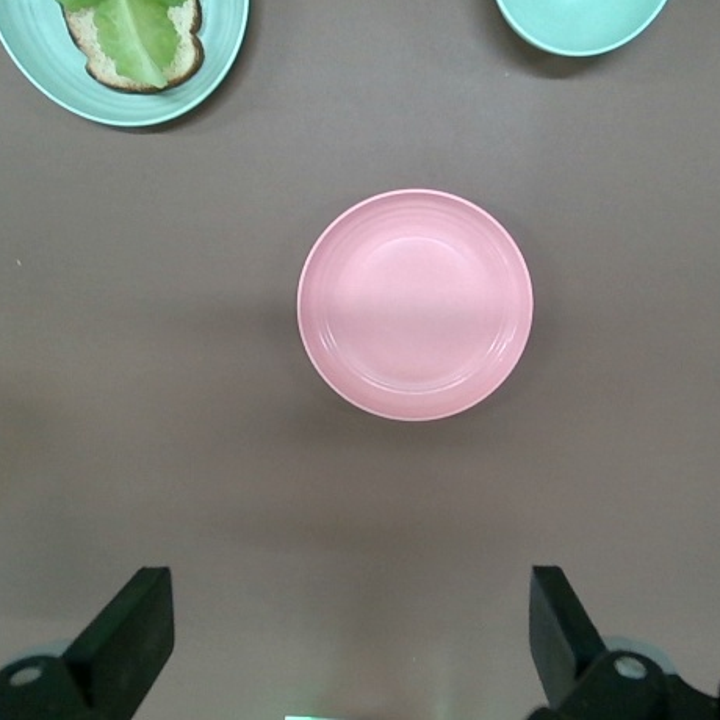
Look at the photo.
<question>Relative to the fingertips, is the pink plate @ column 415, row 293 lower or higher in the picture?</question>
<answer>higher</answer>
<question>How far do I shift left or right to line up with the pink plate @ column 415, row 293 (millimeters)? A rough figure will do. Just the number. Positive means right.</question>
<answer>31</answer>
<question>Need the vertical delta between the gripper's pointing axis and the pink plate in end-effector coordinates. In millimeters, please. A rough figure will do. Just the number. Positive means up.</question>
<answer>80</answer>
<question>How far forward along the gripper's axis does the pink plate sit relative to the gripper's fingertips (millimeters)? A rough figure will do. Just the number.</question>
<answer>372</answer>
